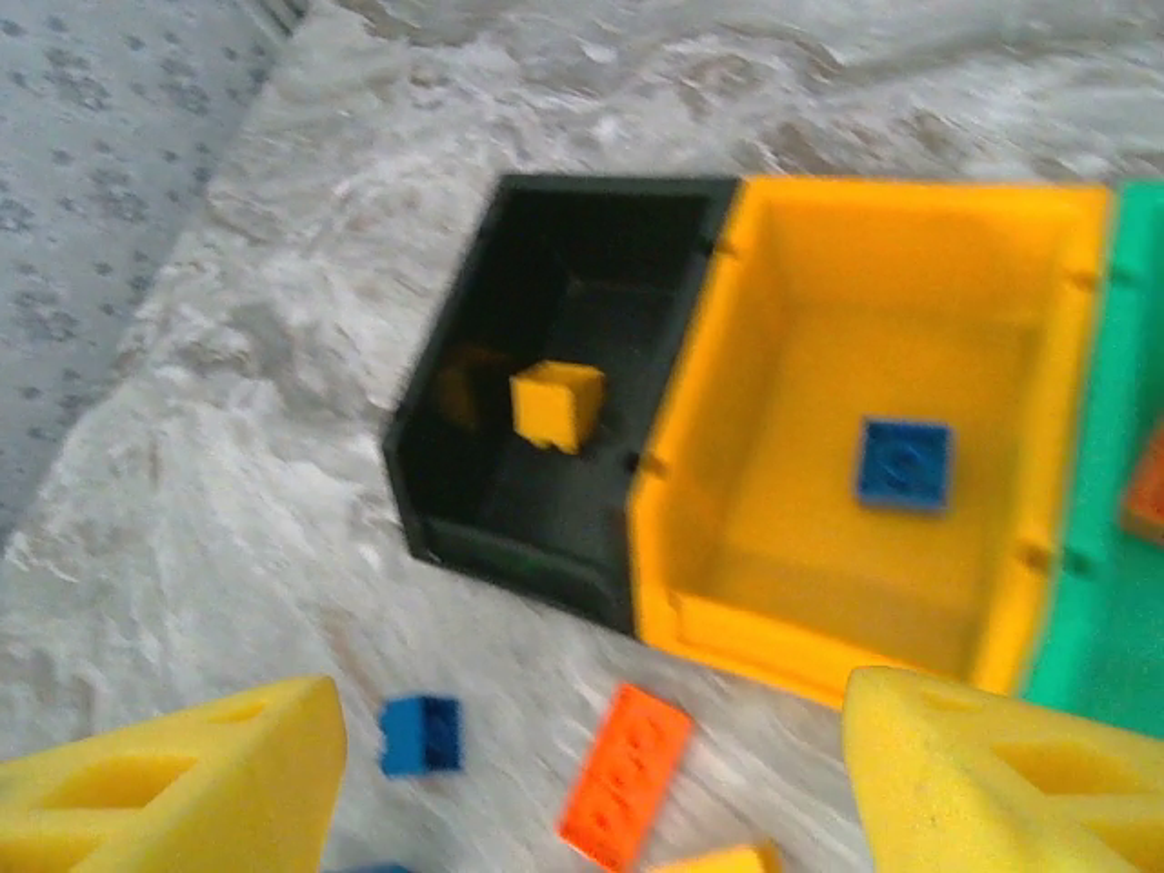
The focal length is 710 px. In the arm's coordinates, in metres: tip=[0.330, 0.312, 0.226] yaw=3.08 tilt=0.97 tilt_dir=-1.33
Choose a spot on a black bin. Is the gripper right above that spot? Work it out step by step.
Black bin: pixel (519, 548)
Going straight down, the gripper lands at: (817, 760)
Offset right in the image ≈ -0.100 m
Offset up in the image ≈ 0.082 m
Image right, in the arm's axes = (cos(yaw), sin(yaw)) = (cos(3.08), sin(3.08)) = (-0.998, 0.062)
Image up, in the arm's axes = (-sin(yaw), cos(yaw)) = (-0.062, -0.998)
Move = offset right × image right + offset up × image up = -0.100 × (-0.998, 0.062) + 0.082 × (-0.062, -0.998) = (0.095, -0.088) m
Goal = tip + move = (0.330, 0.312) + (0.095, -0.088) = (0.425, 0.224) m
Length of the move = √(0.095² + (-0.088)²) = 0.129 m
Lined up (within 0.02 m)? 0.129 ≥ 0.02, so no
